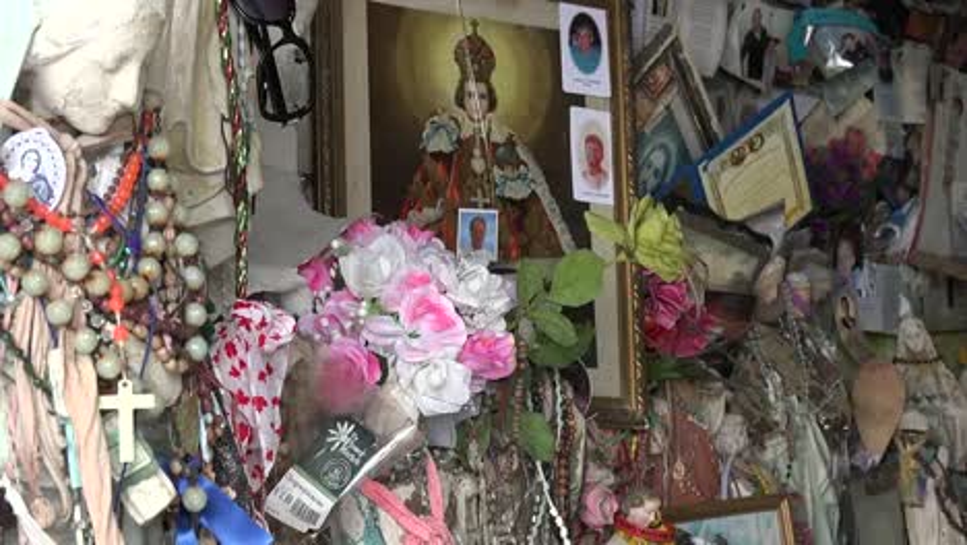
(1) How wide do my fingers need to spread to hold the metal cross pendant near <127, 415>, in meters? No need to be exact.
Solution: Just about 0.05 meters.
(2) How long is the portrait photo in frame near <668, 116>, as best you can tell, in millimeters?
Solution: close to 233 millimeters
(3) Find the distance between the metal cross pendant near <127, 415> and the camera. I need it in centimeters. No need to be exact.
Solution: Close to 208 centimeters.
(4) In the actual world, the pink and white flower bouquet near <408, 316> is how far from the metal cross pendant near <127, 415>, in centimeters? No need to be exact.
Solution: About 50 centimeters.
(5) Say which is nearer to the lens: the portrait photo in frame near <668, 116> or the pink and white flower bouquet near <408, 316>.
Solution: The pink and white flower bouquet is nearer.
